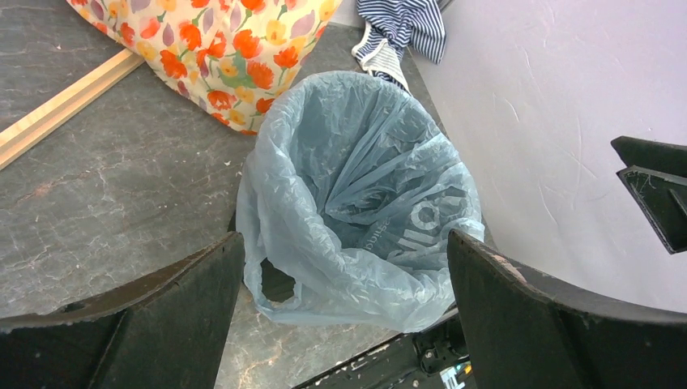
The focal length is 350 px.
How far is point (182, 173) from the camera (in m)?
0.518
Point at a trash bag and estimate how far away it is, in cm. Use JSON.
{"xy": [359, 190], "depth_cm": 50.9}
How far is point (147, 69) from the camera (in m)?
0.552
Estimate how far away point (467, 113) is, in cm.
92.7
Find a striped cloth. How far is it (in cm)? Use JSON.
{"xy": [404, 23], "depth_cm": 89.7}
